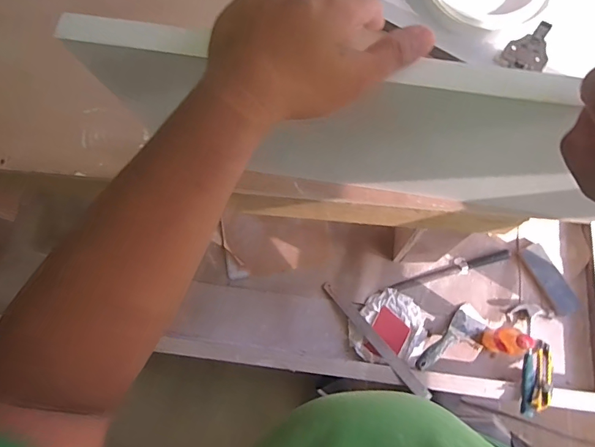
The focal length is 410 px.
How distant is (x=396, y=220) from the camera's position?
0.568 metres

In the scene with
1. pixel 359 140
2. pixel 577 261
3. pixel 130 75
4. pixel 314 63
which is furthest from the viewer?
pixel 577 261

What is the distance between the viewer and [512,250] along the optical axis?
0.997 meters

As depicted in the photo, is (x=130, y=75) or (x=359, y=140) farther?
(x=359, y=140)

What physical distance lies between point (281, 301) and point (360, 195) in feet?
1.892

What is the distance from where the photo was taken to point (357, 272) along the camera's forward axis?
1.019 m

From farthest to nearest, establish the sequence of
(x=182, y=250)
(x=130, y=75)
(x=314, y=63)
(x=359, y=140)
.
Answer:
(x=359, y=140) > (x=130, y=75) > (x=182, y=250) > (x=314, y=63)

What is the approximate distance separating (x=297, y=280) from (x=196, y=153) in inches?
32.08

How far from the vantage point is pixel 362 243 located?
102.5 centimetres

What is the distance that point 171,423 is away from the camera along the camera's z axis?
1337 millimetres

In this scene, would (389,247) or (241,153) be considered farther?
(389,247)

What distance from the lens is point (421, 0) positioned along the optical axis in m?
0.557

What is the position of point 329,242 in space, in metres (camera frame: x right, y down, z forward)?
(0.085, 0.046, 1.044)

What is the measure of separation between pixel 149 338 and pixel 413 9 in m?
0.541

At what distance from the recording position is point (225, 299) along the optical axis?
1.027 meters

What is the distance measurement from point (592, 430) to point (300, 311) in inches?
37.06

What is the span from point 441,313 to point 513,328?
0.165m

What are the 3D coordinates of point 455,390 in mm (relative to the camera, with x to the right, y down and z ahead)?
(348, 363, 899)

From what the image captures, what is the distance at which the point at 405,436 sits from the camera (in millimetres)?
304

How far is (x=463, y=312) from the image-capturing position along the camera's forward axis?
972 millimetres

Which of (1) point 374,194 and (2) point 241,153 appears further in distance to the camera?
(1) point 374,194

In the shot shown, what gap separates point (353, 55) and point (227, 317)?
33.81 inches

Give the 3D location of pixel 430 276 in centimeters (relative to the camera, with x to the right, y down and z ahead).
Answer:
(32.8, 12.9, 100.3)
